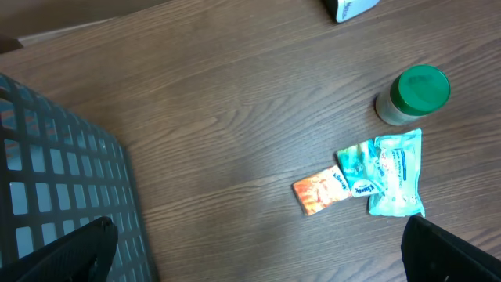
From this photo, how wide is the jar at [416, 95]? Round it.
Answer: roughly 0.06 m
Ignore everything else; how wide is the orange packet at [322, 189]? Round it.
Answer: roughly 0.05 m
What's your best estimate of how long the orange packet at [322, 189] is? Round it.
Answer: roughly 0.07 m
